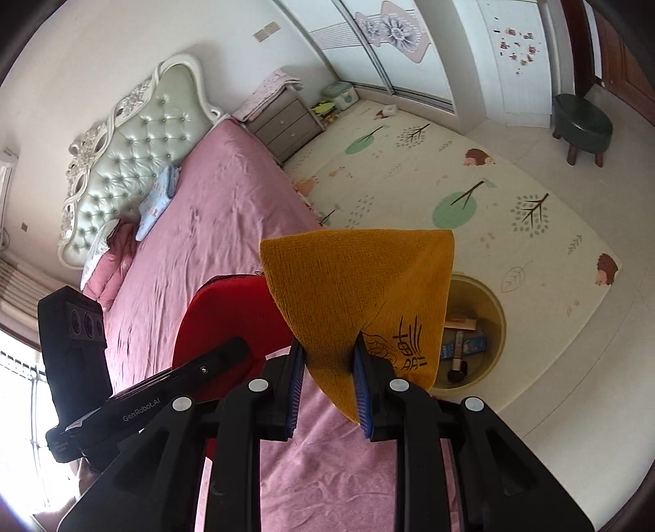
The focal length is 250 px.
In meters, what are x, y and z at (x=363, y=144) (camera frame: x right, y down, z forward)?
(0.220, -0.778, 1.340)

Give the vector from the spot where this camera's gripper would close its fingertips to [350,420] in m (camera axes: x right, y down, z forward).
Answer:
(0.031, 0.159, 0.167)

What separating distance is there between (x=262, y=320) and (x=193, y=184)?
4.193ft

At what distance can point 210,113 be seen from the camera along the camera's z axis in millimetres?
1389

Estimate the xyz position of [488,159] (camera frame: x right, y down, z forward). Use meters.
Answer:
(0.734, -0.525, 0.878)

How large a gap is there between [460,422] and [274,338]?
133 mm

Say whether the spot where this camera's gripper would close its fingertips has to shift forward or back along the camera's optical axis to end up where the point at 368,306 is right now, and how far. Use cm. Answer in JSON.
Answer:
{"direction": "back", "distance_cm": 2.4}

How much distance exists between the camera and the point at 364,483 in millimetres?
241

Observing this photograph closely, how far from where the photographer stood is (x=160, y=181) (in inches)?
56.76

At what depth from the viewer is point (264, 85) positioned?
56.56 inches

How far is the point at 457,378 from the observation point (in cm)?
63.3

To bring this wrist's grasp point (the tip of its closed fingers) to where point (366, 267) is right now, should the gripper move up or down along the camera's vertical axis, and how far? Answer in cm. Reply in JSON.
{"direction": "up", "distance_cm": 4.0}

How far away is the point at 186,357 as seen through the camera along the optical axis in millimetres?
156

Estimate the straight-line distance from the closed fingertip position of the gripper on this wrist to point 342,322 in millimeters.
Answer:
30

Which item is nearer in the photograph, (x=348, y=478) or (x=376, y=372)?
(x=376, y=372)

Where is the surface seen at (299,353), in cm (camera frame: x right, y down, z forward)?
(-1.1, 3.3, 10.2)

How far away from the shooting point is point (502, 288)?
2.269ft

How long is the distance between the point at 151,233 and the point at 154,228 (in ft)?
0.134

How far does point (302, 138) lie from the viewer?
161.1cm

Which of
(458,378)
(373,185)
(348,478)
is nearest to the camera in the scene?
(348,478)

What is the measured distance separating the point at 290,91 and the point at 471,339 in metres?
1.710

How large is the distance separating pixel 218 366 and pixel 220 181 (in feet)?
3.049

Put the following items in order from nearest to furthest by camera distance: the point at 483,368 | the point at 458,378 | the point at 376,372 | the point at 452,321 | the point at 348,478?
the point at 376,372 → the point at 348,478 → the point at 483,368 → the point at 458,378 → the point at 452,321

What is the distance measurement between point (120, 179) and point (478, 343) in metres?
2.365

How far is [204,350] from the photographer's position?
16.1cm

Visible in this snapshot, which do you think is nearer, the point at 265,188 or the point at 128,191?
the point at 265,188

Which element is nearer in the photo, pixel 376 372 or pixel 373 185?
pixel 376 372
